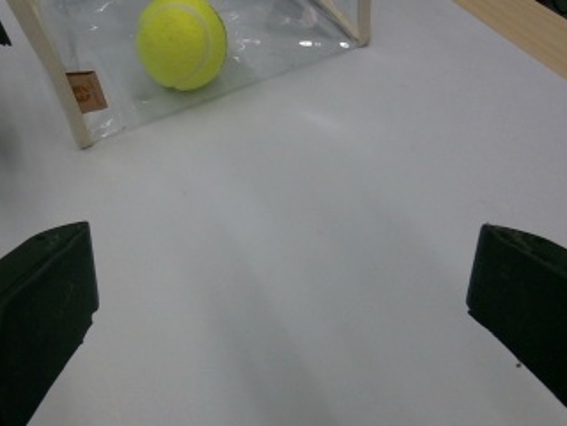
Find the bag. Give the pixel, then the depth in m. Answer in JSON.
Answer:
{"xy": [64, 84], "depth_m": 0.225}

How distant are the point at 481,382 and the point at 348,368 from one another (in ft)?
0.210

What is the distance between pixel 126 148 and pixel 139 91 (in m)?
0.059

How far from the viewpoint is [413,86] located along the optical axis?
30.8 centimetres

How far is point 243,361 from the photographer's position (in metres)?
0.197

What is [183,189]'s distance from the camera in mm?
252

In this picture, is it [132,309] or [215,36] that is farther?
[215,36]

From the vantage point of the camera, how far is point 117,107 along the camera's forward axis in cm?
29.1

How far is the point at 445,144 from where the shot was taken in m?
0.277

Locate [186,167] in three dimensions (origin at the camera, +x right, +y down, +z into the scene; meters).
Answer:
(-0.067, -0.031, 0.262)

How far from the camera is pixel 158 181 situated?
0.835 feet

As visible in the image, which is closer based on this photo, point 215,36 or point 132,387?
point 132,387

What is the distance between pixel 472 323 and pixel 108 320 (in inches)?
7.68

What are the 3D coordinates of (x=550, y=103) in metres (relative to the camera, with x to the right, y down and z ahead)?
(0.195, -0.080, 0.300)

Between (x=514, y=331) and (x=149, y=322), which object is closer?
(x=514, y=331)

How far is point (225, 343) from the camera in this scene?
201mm

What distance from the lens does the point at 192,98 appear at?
296 mm

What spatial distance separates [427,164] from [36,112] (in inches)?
11.63
